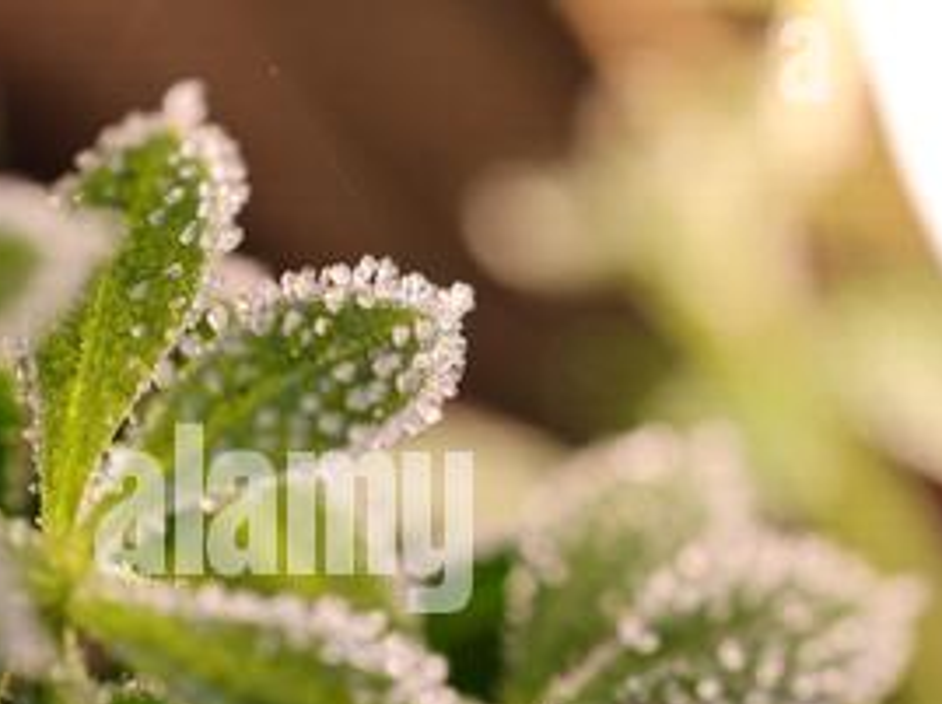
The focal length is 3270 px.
The z-distance from the camera to the green leaf near (131,285) is eleven centimetres.
